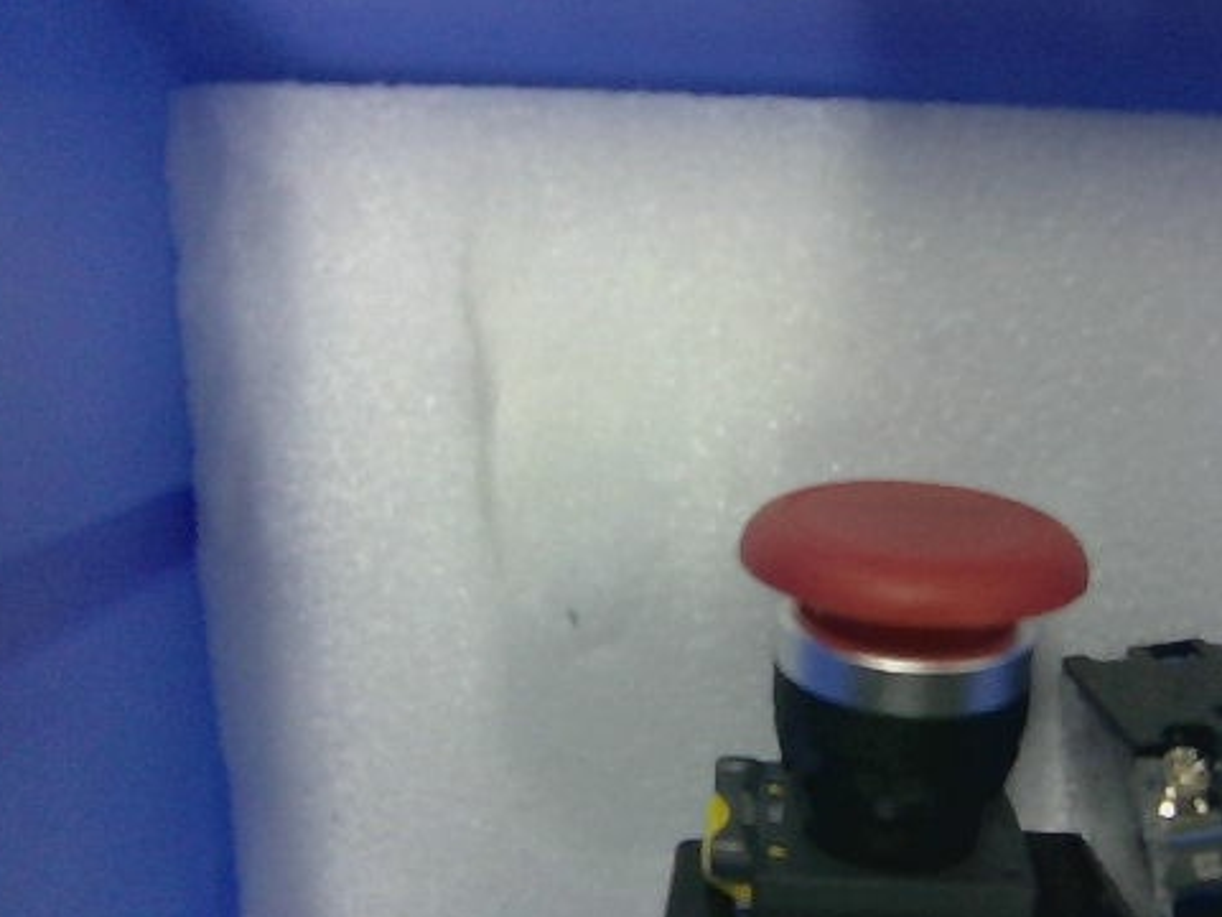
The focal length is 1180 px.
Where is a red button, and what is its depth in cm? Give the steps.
Pixel: (897, 569)
Opposite edges: (749, 569), (1088, 569)
Size in pixels = 1088 - 749 = 339 px
Physical size ~ 3.9 cm
Depth = focal length * physical size / size in pixels = 1180 * 3.9 / 339 = 13.6 cm
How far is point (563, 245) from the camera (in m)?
0.155
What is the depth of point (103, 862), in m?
0.141
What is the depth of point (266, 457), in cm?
15.8
